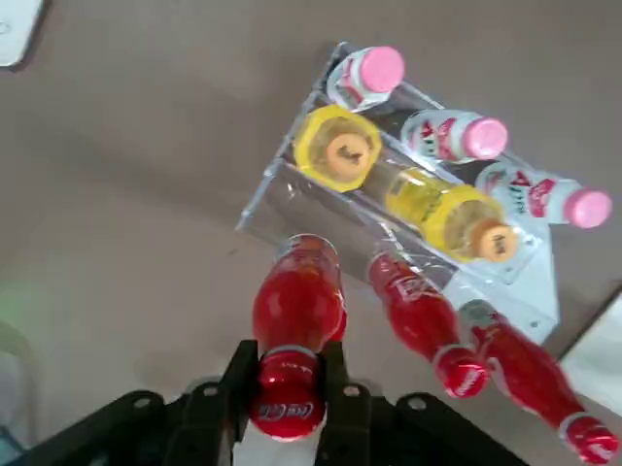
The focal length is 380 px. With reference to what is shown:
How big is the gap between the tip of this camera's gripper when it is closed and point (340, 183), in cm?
16.2

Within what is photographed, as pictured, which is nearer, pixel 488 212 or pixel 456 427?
pixel 456 427

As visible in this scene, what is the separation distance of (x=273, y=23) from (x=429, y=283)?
1.321ft

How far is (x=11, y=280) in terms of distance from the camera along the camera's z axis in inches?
22.94

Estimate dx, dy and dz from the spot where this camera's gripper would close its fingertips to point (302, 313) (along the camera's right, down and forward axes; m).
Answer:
(0.004, -0.017, 0.014)

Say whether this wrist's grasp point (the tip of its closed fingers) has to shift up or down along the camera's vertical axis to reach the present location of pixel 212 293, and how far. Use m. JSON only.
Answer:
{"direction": "down", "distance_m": 0.038}

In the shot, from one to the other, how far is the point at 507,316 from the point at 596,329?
0.38 m

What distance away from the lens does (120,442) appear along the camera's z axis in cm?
9.3

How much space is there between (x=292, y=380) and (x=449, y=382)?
0.15 m

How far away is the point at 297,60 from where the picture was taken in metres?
0.51

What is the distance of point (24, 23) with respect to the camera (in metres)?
0.48

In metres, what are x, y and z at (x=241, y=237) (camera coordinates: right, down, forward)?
(-0.109, -0.002, 0.580)

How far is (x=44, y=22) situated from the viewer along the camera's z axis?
1.599ft

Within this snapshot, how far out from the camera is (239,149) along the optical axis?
21.39 inches

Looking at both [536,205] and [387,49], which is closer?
[387,49]

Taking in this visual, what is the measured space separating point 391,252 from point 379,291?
0.198ft

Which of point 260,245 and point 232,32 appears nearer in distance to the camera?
point 232,32

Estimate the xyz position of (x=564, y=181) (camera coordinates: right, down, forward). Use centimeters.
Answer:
(28.4, -6.5, 42.2)

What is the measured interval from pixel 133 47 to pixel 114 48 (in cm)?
2.6

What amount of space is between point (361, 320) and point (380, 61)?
0.42m

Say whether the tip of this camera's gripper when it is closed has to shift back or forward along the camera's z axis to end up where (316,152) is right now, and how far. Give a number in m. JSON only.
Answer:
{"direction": "forward", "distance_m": 0.122}

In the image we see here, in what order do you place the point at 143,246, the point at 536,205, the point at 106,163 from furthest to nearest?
the point at 143,246 → the point at 106,163 → the point at 536,205

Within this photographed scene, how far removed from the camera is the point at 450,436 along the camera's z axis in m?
0.09

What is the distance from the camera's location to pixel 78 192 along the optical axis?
1.804 feet

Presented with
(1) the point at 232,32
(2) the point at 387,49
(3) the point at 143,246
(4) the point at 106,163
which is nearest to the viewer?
(2) the point at 387,49

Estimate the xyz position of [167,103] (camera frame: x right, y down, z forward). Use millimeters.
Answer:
(-202, -188, 522)

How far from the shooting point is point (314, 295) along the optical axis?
0.18 meters
